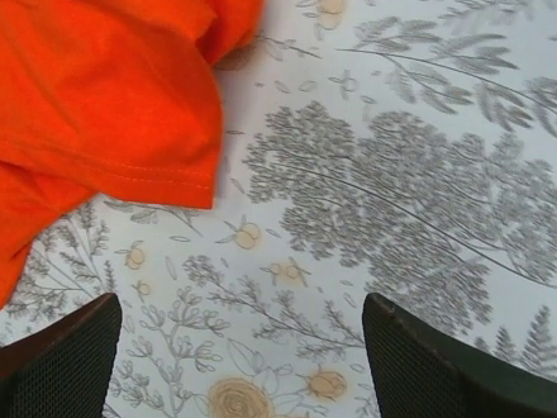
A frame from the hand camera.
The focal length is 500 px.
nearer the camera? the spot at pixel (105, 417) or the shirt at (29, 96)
shirt at (29, 96)
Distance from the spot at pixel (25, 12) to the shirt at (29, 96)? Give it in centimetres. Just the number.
3.9
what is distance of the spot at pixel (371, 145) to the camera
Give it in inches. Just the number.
9.5
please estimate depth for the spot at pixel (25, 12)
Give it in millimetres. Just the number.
234
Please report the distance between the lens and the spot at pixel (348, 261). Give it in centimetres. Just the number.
25.4
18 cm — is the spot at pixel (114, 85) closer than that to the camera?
nope
